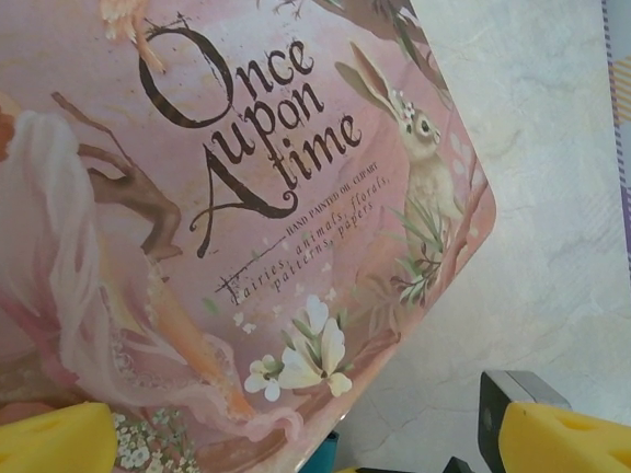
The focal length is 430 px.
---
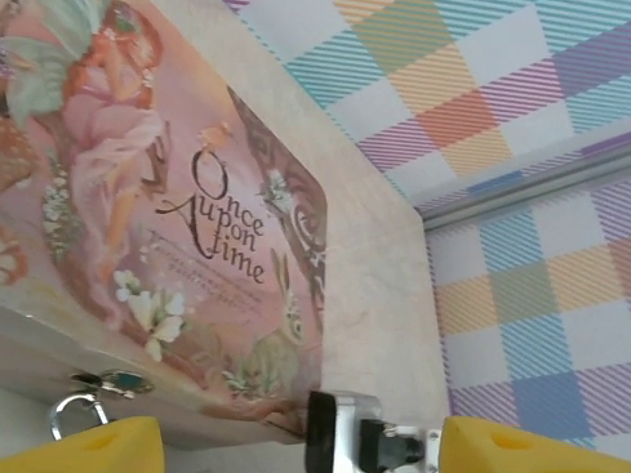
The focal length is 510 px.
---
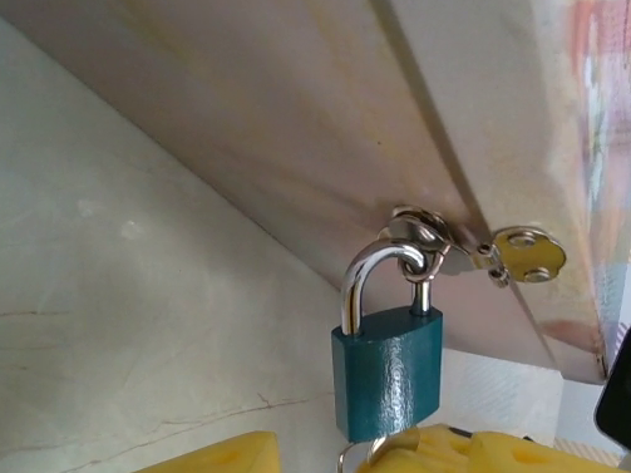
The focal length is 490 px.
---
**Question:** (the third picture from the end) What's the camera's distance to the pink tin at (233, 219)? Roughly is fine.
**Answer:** 0.12 meters

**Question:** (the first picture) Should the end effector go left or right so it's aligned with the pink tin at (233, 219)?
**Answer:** left

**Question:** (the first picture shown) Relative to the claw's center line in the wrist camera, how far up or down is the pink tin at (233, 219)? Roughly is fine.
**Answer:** 0.03 meters up

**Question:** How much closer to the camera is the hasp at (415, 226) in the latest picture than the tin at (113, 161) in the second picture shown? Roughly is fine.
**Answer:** 0.11 meters

